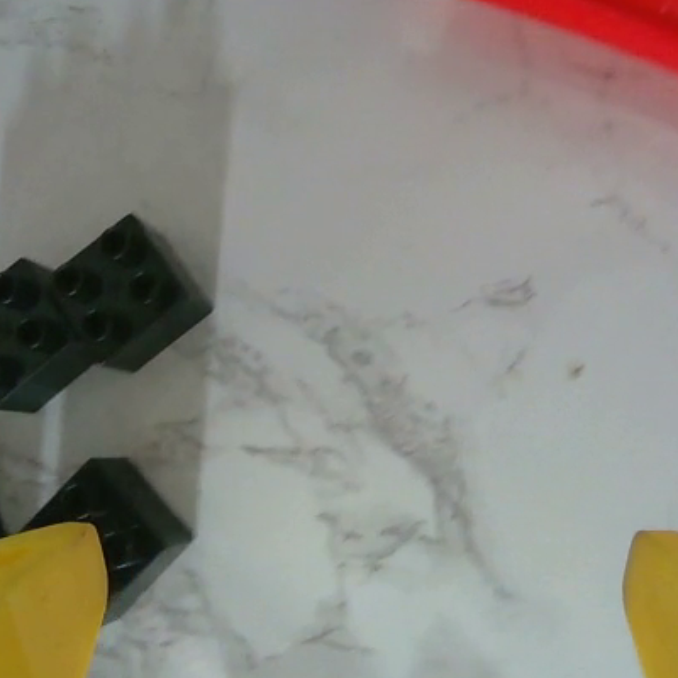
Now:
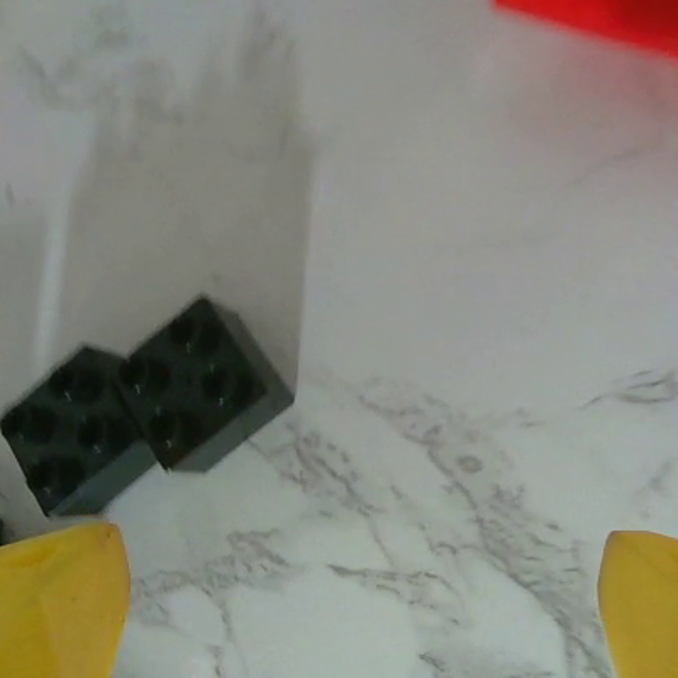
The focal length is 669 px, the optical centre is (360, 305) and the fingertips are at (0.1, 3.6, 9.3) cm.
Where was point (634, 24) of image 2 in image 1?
out of view
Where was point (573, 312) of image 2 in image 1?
[451, 232]
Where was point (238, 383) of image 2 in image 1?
[162, 289]
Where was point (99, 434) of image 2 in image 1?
[37, 336]
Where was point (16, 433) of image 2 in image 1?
out of view
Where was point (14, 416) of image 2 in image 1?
out of view
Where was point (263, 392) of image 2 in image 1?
[185, 297]
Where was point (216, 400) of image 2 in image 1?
[143, 301]
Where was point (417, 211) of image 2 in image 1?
[323, 144]
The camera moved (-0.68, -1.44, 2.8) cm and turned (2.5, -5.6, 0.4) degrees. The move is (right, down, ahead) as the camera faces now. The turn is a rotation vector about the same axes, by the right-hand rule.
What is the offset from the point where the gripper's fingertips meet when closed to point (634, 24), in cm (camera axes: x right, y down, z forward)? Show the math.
In image 1: out of view, so can't triangulate
Estimated depth: about 14.2 cm
Right of the camera = (x - centre x) * depth / focal length = (634 - 360) * 14.2 / 669 = 5.8 cm
Down from the camera = (y - centre y) * depth / focal length = (24 - 305) * 14.2 / 669 = -6.0 cm
Offset = (right, down, depth) - fingertips = (5.8, -6.0, 14.2) - (0.1, 3.6, 9.3) = (5.7, -9.6, 4.9) cm
Between the fingers? no
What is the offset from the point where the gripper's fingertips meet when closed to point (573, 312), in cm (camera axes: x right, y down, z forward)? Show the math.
In image 1: (451, 232)
Lens distortion: small
Corrected for the turn = (451, 232) rotated by (-2.5, 5.6, -0.4) degrees = (518, 260)
Disparity in x = 518 - 573 = -55 px
Pixels from centre = 518 - 360 = 158 px
Depth = (focal length * move right - pixels from centre * move ahead) / disparity = (669 * (-0.68) - 158 * 2.8) / (-55) = (-454.92 - 442.4) / (-55) = -897.32 / (-55) = 16.3 cm
Right of the camera = (x - centre x) * depth / focal length = (573 - 360) * 16.3 / 669 = 5.2 cm
Down from the camera = (y - centre y) * depth / focal length = (312 - 305) * 16.3 / 669 = 0.2 cm
Offset = (right, down, depth) - fingertips = (5.2, 0.2, 16.3) - (0.1, 3.6, 9.3) = (5.1, -3.4, 7.0) cm
Between the fingers? no
